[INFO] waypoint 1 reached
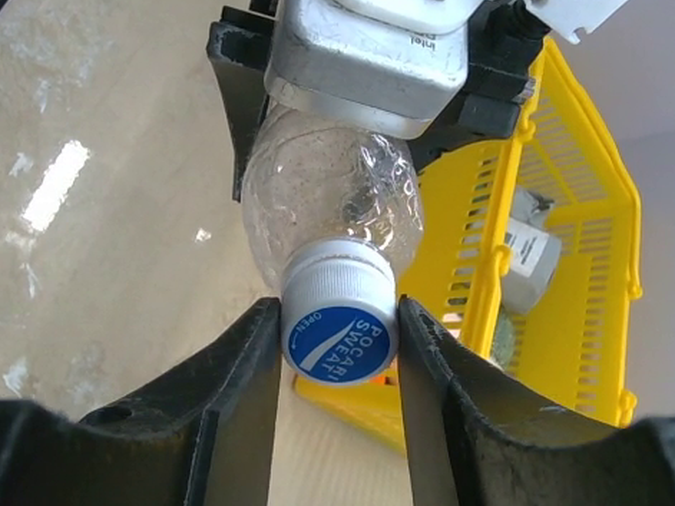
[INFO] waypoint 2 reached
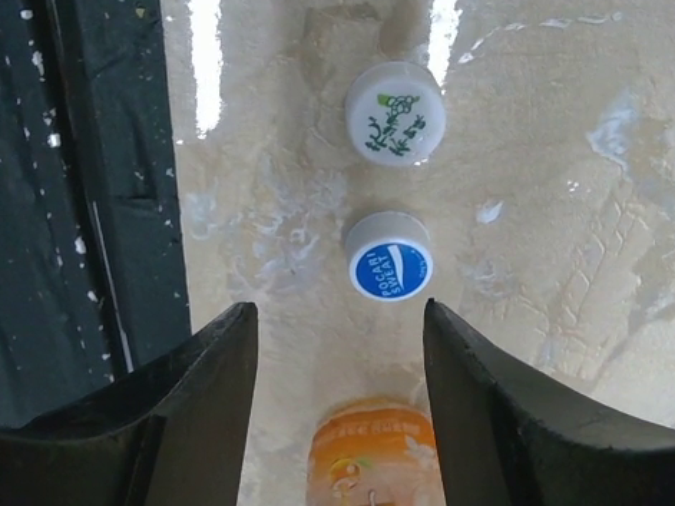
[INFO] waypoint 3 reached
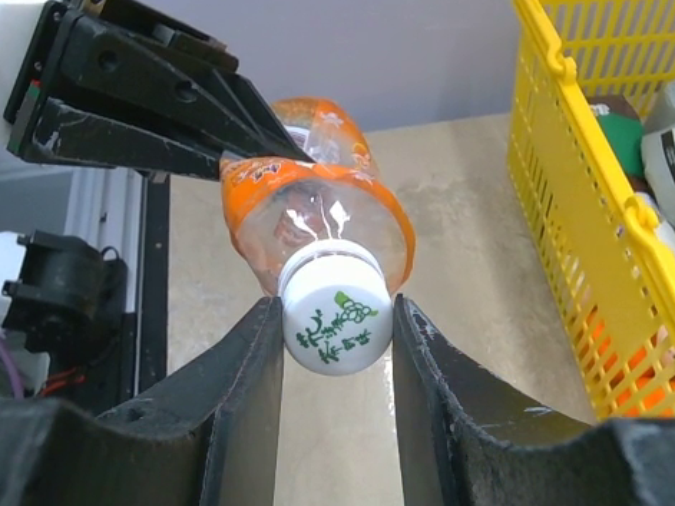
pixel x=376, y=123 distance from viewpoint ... 31 in.
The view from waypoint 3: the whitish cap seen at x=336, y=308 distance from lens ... 5 in.
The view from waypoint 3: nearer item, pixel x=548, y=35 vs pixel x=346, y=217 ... Pixel x=346, y=217.
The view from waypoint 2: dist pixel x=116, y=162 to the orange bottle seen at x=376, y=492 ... 6 in.
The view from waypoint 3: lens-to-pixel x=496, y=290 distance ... 24 in.
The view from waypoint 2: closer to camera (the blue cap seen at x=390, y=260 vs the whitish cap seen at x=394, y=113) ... The whitish cap.
